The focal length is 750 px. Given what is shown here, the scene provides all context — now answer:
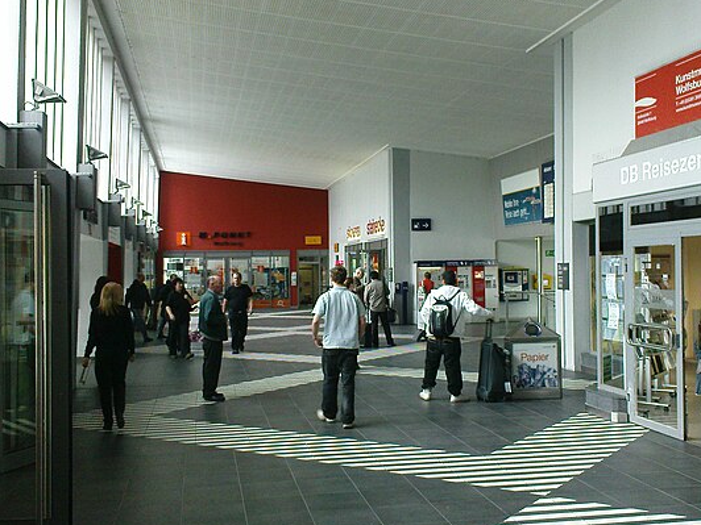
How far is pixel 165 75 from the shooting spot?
15.9 metres

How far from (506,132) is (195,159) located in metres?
13.2

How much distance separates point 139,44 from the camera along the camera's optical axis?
13892mm

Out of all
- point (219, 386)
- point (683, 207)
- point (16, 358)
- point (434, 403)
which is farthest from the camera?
point (219, 386)

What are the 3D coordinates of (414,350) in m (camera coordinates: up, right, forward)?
(-1.60, 1.16, 13.56)

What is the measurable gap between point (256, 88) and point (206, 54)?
6.82 feet

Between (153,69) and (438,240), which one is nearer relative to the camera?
(153,69)

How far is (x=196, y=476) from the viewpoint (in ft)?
17.3

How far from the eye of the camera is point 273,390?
9196mm

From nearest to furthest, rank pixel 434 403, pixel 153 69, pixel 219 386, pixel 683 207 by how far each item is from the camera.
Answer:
pixel 683 207
pixel 434 403
pixel 219 386
pixel 153 69

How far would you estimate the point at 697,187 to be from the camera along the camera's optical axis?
6065mm

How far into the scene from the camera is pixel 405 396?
856 cm

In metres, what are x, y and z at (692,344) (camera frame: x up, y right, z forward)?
(-1.17, 4.88, 10.67)

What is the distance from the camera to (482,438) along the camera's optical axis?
6.41m

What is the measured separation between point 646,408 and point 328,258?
24882 mm

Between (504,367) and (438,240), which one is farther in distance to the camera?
(438,240)

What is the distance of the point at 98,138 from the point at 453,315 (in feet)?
30.8

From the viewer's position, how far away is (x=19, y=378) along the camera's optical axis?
430 centimetres

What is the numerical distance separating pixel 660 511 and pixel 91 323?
505cm

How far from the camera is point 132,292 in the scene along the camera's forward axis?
14.8 meters

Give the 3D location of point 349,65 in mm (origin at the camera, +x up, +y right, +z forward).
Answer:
(3379, -11, 12823)

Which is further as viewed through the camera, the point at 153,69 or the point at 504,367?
the point at 153,69

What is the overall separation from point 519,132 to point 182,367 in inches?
385
